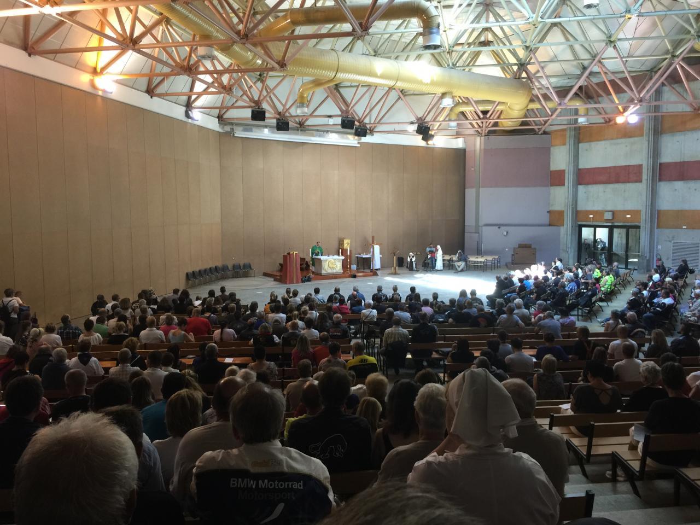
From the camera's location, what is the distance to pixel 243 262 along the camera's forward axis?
23.7m

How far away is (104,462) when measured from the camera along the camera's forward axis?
1325 mm

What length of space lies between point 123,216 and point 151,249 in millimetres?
1745

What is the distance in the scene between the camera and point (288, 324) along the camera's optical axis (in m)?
9.52

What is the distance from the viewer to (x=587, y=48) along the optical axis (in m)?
19.8

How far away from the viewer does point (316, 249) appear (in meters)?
24.2

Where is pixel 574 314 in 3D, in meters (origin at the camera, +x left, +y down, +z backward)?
(-6.92, 1.59, -16.80)

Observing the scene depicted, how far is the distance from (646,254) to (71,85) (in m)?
21.7

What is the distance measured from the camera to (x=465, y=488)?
2109mm

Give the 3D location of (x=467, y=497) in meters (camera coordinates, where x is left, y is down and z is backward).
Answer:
(-0.46, 0.91, -2.11)

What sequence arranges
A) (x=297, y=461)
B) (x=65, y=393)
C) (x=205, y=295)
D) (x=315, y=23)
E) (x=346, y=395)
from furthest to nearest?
1. (x=205, y=295)
2. (x=315, y=23)
3. (x=65, y=393)
4. (x=346, y=395)
5. (x=297, y=461)

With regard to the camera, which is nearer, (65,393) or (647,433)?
(647,433)

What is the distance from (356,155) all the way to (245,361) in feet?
66.5

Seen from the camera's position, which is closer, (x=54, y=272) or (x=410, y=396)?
(x=410, y=396)

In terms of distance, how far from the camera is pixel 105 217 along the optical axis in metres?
15.7

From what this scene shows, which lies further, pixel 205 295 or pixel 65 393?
pixel 205 295

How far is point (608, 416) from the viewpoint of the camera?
5.02 meters

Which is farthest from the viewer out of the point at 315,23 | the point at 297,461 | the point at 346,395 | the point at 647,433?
the point at 315,23

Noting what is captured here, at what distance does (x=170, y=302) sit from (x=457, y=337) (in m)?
7.16

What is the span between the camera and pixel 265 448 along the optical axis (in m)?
2.27

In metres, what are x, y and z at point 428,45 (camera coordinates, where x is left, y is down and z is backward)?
(-1.83, -5.04, -12.67)

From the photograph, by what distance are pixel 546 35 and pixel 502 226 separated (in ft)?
38.7

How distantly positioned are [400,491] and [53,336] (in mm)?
8621
